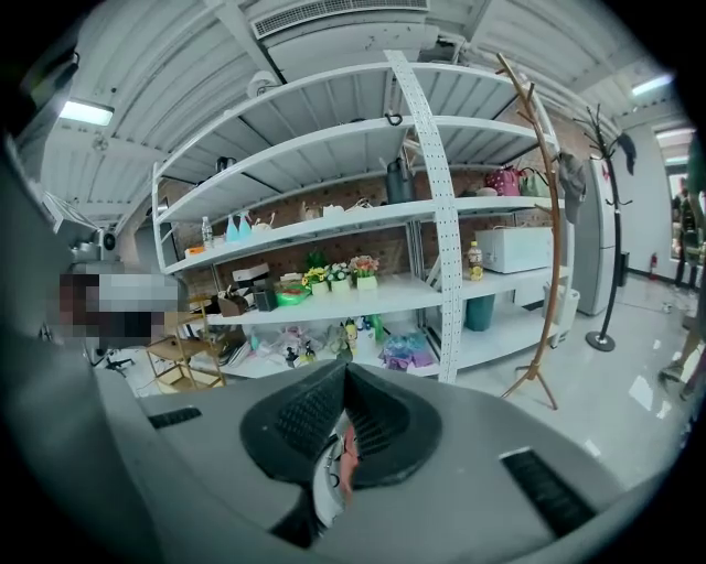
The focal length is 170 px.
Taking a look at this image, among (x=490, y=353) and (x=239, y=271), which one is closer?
(x=490, y=353)

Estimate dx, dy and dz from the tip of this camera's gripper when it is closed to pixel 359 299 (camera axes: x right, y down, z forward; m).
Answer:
(0.053, 0.030, 0.772)

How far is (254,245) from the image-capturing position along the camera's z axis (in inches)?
30.15

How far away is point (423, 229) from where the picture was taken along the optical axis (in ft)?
4.125

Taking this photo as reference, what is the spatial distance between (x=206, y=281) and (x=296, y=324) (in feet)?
4.158

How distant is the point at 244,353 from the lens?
45.56 inches

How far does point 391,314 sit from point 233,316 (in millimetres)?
1192

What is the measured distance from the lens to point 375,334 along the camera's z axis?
1.161 meters

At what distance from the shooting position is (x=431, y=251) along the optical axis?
1297 millimetres

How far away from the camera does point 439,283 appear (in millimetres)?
912

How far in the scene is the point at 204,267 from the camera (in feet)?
5.189

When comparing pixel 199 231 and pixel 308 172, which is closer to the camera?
pixel 308 172

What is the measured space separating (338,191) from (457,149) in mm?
936

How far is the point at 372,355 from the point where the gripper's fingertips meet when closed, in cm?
103.0

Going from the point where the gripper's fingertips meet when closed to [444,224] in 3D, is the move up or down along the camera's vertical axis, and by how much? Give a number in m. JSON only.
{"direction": "up", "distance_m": 0.312}

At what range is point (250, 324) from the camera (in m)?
1.464

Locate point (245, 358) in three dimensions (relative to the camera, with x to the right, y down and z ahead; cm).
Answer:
(-84.3, 60.6, 114.6)

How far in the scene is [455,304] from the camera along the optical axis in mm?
723

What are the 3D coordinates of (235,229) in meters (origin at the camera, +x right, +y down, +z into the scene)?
(-0.687, -0.323, 0.858)

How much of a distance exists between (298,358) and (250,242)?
77.9cm

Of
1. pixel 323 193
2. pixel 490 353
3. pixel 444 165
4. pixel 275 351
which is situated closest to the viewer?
pixel 444 165

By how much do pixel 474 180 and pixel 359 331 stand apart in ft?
5.102

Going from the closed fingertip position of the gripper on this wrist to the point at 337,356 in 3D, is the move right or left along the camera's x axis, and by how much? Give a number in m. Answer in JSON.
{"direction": "left", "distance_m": 0.082}

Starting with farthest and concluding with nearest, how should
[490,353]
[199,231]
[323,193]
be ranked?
[199,231] > [323,193] > [490,353]

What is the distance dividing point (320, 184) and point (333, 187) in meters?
0.119

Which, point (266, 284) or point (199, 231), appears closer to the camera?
point (266, 284)

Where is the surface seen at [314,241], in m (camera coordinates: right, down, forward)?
(-0.302, -0.356, 1.380)
